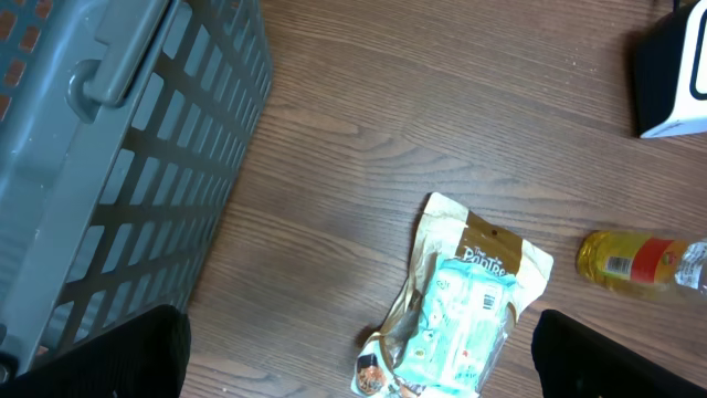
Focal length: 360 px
Query: Camera's-eye view: which sideways move, right or left, would carry the gripper clear of the bottle at pixel [644, 265]?
Result: left
Query: Would a gripper starting at the left edge of the image have more or less risk of hitting the bottle at pixel [644, 265] than one at the right edge?
Result: less
